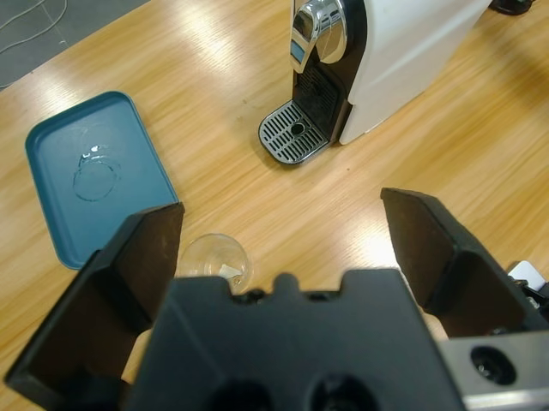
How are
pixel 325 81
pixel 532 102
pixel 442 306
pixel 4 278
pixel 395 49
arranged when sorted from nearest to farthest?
pixel 442 306 < pixel 395 49 < pixel 325 81 < pixel 4 278 < pixel 532 102

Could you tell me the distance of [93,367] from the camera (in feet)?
0.221

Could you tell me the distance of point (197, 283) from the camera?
2.25 inches

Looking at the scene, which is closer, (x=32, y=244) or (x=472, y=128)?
(x=32, y=244)

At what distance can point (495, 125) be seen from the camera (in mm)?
384

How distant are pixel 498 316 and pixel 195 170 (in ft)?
1.203

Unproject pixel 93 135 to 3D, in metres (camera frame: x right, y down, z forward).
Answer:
(-0.277, -0.129, 0.377)

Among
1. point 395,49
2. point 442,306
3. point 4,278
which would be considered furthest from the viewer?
point 4,278

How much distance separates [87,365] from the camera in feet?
0.214

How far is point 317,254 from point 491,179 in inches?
10.94

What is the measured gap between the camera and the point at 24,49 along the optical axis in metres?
1.304

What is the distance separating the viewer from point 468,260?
7.2 centimetres

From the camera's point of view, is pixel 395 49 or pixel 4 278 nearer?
pixel 395 49

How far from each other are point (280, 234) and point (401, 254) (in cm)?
25.3

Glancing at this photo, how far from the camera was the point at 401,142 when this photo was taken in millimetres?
378

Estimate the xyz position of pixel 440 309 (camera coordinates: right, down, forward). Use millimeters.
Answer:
(53, 29, 84)

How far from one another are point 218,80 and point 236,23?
0.374ft

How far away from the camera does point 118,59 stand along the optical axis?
40.6cm

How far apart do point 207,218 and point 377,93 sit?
0.861ft

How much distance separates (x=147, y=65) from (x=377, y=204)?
41.6 cm

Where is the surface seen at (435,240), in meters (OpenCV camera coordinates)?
(0.050, 0.006, 0.082)

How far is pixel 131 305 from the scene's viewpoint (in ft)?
0.266

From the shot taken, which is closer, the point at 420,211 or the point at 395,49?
the point at 420,211
